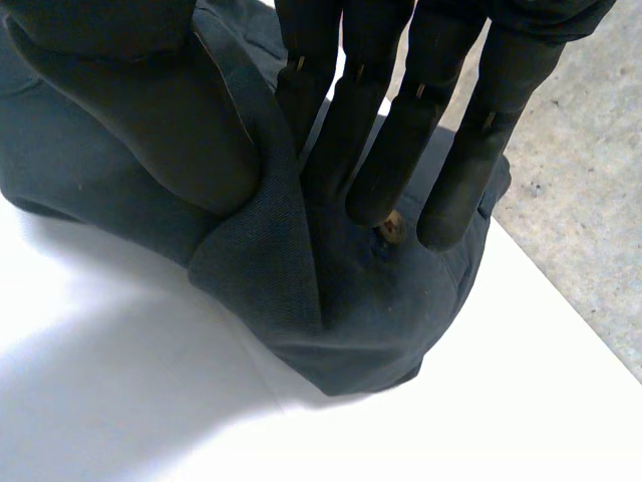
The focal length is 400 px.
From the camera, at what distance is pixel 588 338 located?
1.735 ft

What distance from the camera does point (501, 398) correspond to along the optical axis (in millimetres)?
284

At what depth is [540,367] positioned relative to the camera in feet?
1.180

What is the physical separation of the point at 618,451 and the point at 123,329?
42.6 centimetres

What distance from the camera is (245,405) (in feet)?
0.543

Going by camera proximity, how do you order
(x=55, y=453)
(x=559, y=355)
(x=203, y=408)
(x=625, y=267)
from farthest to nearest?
(x=625, y=267), (x=559, y=355), (x=203, y=408), (x=55, y=453)

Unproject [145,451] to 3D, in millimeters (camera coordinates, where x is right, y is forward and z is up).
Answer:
(-60, 136, -74)

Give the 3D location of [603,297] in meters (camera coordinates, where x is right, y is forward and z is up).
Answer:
(0.417, 0.571, -0.088)

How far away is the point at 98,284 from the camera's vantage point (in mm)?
163

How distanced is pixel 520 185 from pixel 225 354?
0.571m

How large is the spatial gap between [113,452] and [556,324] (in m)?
0.501

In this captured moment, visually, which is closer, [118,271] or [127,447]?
[127,447]

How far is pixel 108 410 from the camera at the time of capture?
0.139m

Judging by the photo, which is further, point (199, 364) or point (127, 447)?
point (199, 364)

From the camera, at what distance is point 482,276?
0.421 metres

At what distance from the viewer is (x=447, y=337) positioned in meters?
0.290

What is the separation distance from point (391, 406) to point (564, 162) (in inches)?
20.27

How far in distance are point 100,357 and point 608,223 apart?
0.637 metres

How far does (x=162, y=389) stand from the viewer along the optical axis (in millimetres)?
151

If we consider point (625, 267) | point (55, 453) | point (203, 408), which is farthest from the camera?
point (625, 267)

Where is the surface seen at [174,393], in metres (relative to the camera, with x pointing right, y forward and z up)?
(-0.056, 0.152, -0.060)

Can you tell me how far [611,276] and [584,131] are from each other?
0.211 m

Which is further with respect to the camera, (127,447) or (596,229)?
(596,229)
